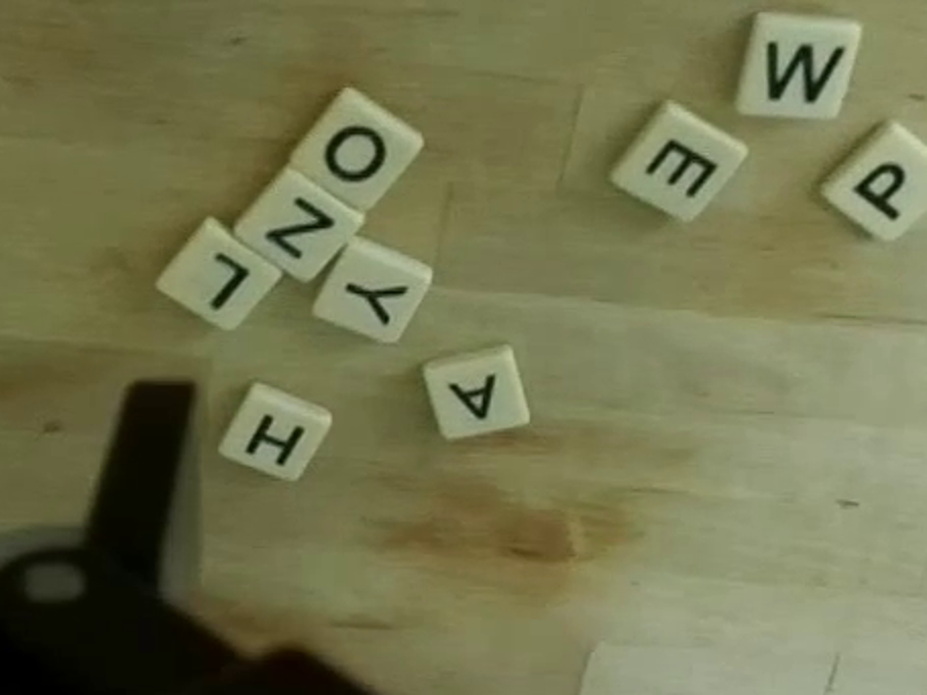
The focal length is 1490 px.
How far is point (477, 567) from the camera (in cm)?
33.7
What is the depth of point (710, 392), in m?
0.310
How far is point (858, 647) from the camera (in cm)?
34.7
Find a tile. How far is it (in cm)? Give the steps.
Pixel: (677, 168)
Edge pixels: (651, 205), (706, 122)
Apparent size = √((706 − 651)² + (205 − 122)²) = 100 px
Real size ≈ 1.8 cm
Distance from the camera = focal length × real size / apparent size = 1490 × 1.8 / 100 = 26.8 cm
